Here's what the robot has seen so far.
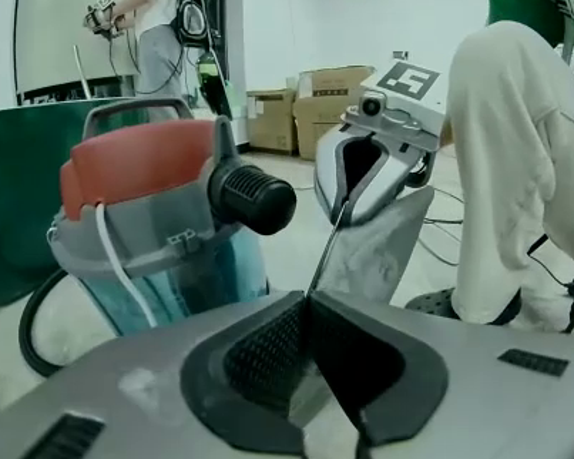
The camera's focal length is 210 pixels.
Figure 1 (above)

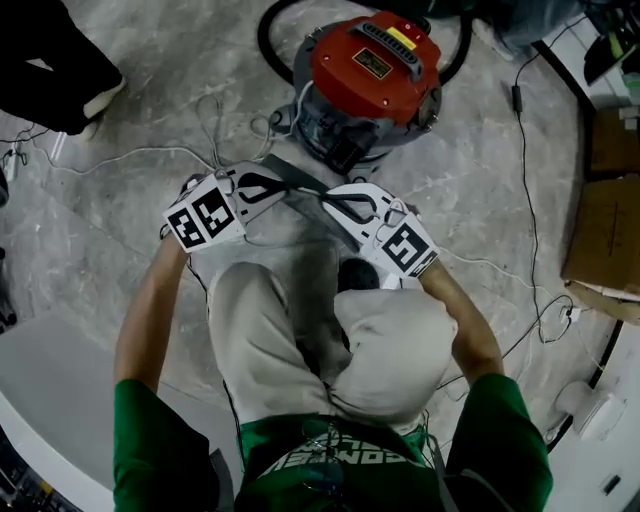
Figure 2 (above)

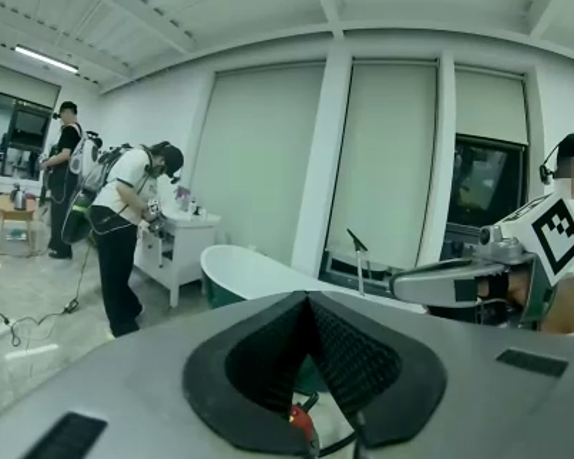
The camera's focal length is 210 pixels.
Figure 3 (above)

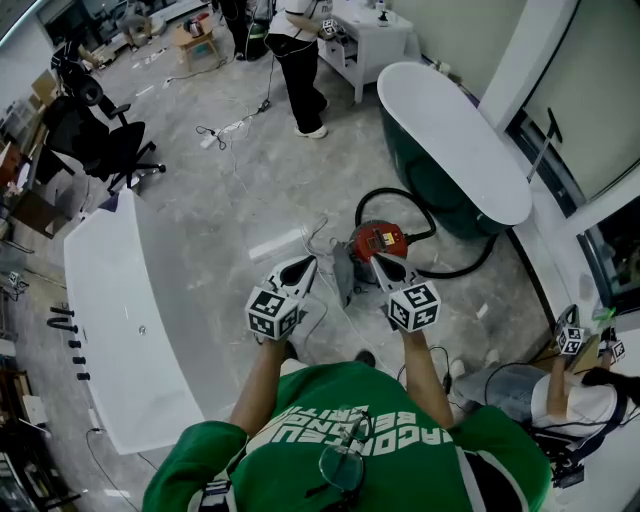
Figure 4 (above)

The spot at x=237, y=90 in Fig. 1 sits 65 in from the camera.
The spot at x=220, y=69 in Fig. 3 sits 86 in from the camera.
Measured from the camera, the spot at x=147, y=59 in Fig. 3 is 98 in away.
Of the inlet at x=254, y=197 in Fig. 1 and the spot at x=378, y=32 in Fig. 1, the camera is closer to the inlet at x=254, y=197 in Fig. 1.
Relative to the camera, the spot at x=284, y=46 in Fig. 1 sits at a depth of 68 in.
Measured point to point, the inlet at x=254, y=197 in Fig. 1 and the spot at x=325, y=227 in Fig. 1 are 26 in apart.
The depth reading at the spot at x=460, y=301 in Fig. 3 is 6 in.
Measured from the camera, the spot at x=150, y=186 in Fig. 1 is 7 in away.
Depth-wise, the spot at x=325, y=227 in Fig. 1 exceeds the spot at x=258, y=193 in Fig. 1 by 26 in.
